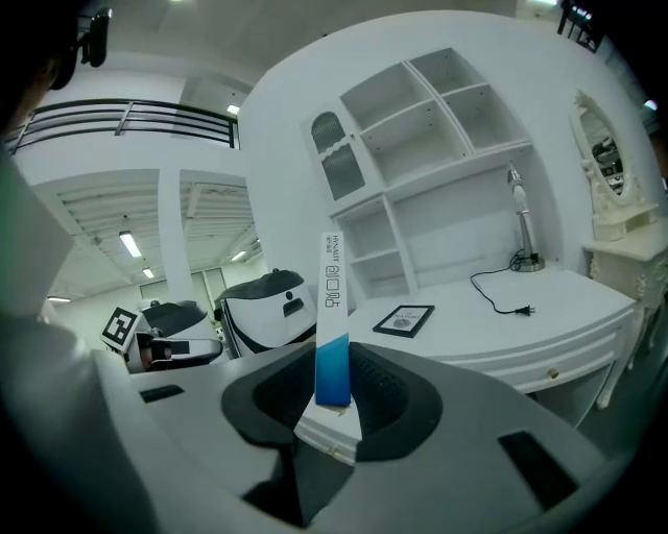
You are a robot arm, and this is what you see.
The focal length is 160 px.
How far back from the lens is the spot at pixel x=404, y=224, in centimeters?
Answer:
81.2 centimeters
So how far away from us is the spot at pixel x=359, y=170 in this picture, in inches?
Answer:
25.6 inches
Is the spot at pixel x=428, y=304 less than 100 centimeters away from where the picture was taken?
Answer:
yes
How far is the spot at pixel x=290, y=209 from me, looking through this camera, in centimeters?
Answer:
128.0 centimeters
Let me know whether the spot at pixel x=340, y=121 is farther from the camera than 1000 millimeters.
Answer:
no
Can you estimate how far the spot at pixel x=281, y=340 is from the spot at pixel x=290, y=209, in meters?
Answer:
1.022 meters
